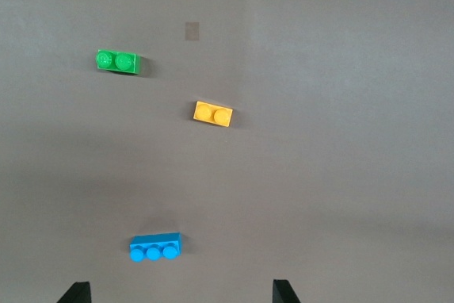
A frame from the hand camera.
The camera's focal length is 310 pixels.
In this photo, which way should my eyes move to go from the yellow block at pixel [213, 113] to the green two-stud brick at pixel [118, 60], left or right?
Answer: left
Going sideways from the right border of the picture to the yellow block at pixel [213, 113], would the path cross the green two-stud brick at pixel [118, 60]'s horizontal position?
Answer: no
